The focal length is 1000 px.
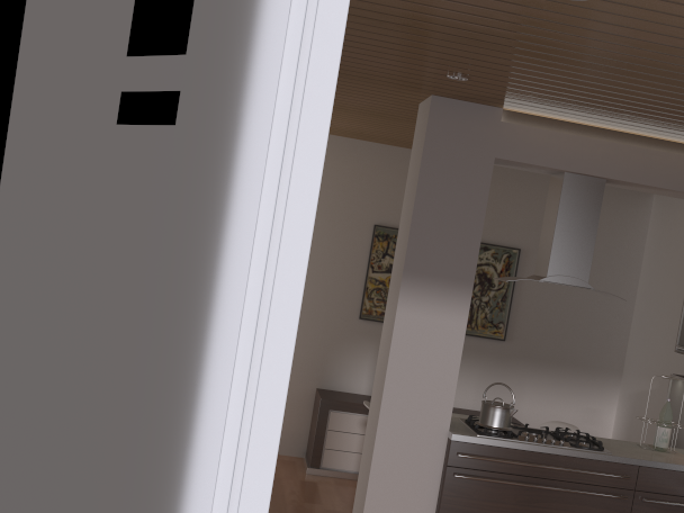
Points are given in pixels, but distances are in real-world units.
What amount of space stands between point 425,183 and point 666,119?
1291mm

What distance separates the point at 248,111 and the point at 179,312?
0.40 metres

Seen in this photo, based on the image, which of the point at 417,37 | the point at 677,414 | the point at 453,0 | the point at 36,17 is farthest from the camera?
the point at 677,414

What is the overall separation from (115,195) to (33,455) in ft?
1.66

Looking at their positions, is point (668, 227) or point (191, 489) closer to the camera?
point (191, 489)

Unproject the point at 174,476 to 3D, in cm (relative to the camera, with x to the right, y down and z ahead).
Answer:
(-32, 42, 189)

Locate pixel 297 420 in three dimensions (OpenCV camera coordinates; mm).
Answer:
(-372, 1373, 8341)

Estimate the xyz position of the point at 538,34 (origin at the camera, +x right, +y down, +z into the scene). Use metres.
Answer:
(0.71, -0.81, 3.64)

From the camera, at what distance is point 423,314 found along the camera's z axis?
5.43 meters

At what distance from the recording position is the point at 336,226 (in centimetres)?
832

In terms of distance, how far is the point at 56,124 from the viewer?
186 cm

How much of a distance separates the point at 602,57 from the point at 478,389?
5.03 m

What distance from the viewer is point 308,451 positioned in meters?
8.10

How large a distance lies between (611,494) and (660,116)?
210 cm

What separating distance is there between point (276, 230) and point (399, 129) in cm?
536

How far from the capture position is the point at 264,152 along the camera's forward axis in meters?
1.89

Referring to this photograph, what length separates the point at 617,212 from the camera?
855cm

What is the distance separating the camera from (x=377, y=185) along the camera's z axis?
27.4 ft

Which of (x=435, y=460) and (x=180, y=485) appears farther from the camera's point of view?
(x=435, y=460)

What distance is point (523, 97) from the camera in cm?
499

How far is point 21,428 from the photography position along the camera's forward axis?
1.86 m

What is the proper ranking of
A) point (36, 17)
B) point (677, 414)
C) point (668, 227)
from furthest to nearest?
1. point (668, 227)
2. point (677, 414)
3. point (36, 17)

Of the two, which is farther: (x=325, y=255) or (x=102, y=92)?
(x=325, y=255)
